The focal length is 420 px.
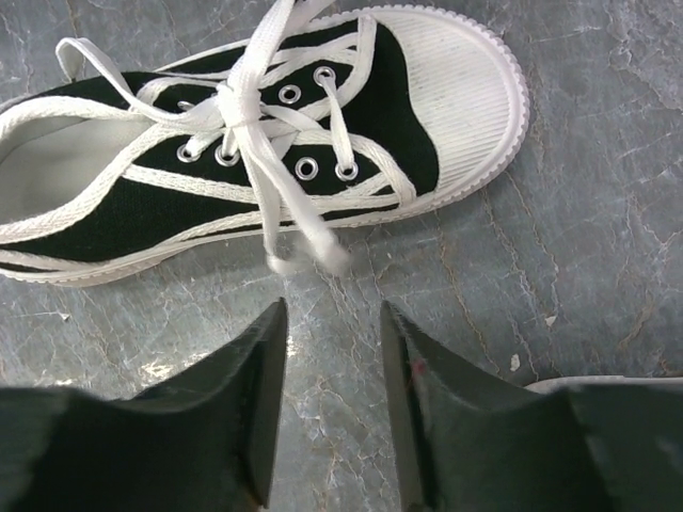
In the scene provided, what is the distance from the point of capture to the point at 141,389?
21.9 cm

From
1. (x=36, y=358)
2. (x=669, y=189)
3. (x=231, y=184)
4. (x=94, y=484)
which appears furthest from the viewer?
(x=36, y=358)

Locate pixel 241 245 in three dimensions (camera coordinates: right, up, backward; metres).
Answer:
(-0.050, 0.006, -0.213)

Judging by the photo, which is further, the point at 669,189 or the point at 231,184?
the point at 669,189

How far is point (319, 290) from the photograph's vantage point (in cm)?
21.1

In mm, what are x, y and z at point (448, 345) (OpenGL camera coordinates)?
(54, -44, -207)

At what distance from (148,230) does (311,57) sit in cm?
9.3

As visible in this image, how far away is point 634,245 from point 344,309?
144 mm

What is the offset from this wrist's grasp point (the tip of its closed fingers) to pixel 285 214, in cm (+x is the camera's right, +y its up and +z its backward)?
(-1.9, 3.7, -1.0)

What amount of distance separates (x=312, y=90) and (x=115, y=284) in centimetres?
14.5

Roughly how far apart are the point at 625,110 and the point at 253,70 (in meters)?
0.176

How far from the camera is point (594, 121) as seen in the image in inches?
7.82

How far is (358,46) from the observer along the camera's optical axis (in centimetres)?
16.5

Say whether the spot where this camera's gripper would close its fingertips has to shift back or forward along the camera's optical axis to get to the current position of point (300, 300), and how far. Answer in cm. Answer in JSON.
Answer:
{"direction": "forward", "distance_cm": 6.3}

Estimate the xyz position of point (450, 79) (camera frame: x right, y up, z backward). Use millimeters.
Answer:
(44, 70, -162)

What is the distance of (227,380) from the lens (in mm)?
82

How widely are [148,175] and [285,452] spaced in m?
0.152

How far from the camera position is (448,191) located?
0.170 m

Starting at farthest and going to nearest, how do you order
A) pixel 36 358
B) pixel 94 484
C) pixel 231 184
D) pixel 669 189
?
pixel 36 358 > pixel 669 189 > pixel 231 184 > pixel 94 484

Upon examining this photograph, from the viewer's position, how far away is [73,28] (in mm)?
216

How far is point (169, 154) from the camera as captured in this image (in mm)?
149

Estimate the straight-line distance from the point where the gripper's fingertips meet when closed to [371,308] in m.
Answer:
0.063

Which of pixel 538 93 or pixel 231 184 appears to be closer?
pixel 231 184

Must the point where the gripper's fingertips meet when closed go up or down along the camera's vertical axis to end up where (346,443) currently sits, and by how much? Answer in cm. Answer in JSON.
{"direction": "down", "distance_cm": 7.4}

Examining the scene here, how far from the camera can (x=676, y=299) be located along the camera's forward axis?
19.8 centimetres

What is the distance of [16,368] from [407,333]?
22.7cm

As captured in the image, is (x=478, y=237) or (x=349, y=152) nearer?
(x=349, y=152)
